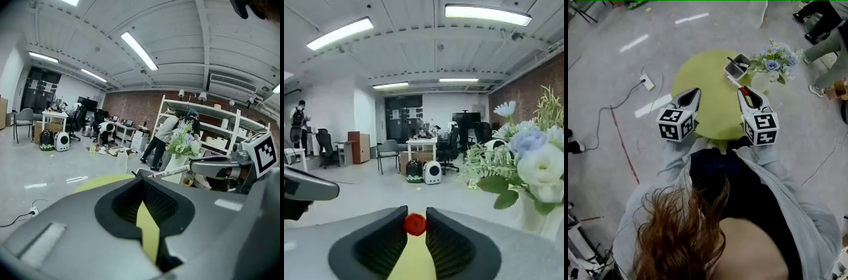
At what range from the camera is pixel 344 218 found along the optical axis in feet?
3.819

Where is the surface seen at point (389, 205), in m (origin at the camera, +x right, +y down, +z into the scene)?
(-0.446, 0.854, 1.498)

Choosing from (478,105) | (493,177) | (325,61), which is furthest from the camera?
(478,105)

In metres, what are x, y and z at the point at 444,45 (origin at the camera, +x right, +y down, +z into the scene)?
(0.485, -2.113, 2.516)

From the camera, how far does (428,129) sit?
3523 millimetres

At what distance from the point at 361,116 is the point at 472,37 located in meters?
3.617

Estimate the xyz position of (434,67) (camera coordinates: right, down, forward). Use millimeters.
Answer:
(315, -2175, 3581)

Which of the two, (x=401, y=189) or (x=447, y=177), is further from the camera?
(x=447, y=177)

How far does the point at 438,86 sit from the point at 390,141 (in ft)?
10.155

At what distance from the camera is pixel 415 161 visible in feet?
7.477

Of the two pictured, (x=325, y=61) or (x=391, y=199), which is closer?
(x=391, y=199)

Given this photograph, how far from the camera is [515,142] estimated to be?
11.1 cm

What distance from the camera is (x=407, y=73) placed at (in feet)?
12.795

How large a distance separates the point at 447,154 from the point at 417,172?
0.827m

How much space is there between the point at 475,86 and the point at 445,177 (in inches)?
151.98

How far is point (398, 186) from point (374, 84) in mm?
3563

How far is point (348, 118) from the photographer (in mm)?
3461

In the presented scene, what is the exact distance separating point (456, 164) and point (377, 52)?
341.5cm

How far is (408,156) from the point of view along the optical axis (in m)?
2.432

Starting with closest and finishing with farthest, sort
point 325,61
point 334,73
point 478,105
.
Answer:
point 325,61
point 334,73
point 478,105

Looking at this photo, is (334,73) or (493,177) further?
(334,73)

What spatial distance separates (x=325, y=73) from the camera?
117.92 inches

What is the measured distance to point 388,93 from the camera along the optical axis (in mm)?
4641
